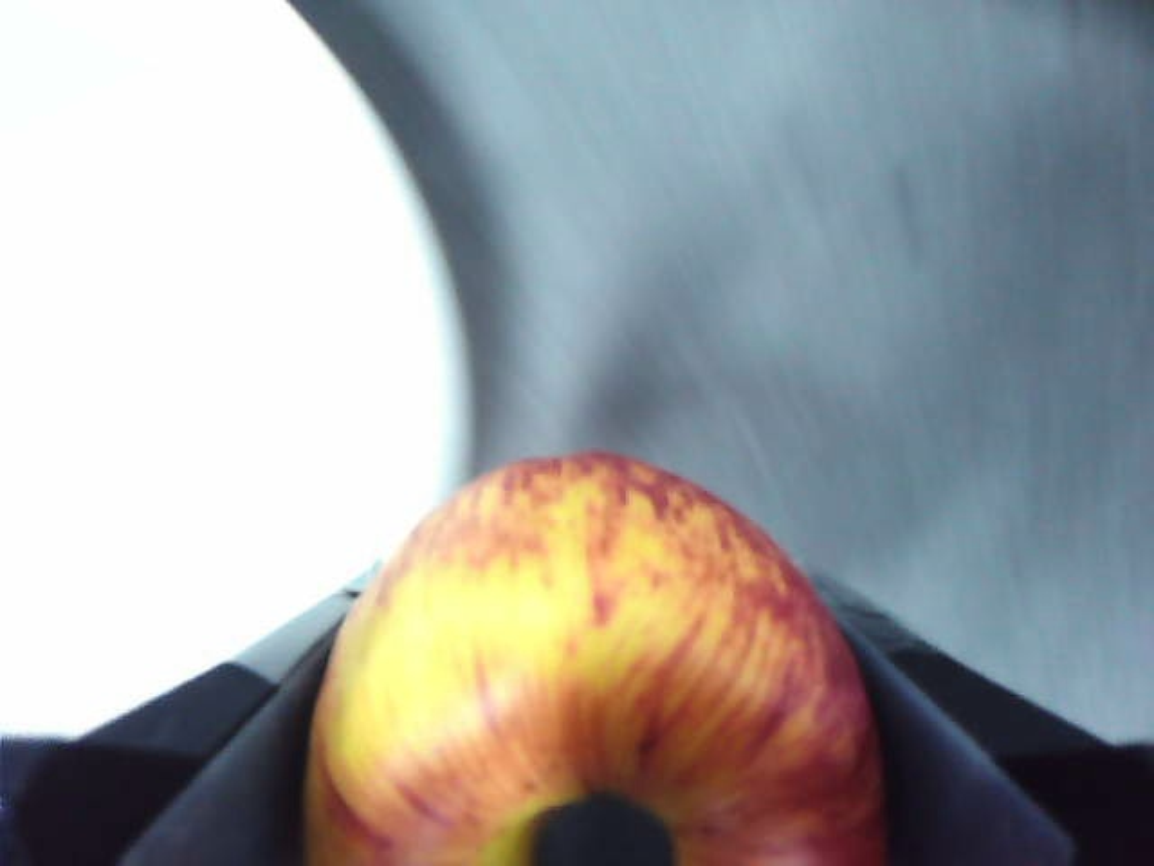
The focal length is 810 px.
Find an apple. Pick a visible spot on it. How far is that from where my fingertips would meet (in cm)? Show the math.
Where the fingertips would meet: at (590, 587), depth ~ 13.4 cm
Apple: at (583, 630), depth ~ 8.0 cm
Ahead = object depth - fingertip depth = 8.0 - 13.4 = -5.4 cm
Right of the fingertips ~ -0.1 cm
Down from the fingertips ~ -0.6 cm
Total distance = sqrt(ahead**2 + right**2 + down**2) = sqrt((-5.4)**2 + (-0.1)**2 + (-0.6)**2) = 5.4 cm
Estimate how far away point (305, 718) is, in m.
0.097
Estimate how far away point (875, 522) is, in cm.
18.6
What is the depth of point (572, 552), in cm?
8.5
